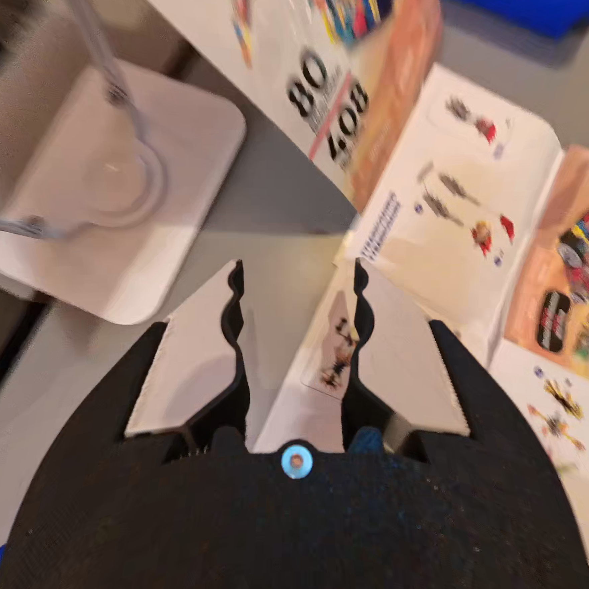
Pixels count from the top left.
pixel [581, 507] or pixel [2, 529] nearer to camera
pixel [581, 507]
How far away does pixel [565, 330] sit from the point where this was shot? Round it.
21 centimeters
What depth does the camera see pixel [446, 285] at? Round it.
22 centimeters
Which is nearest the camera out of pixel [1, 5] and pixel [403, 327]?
pixel [403, 327]
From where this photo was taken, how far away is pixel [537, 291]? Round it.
22 centimeters
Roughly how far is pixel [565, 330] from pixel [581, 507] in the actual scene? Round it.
12 centimeters
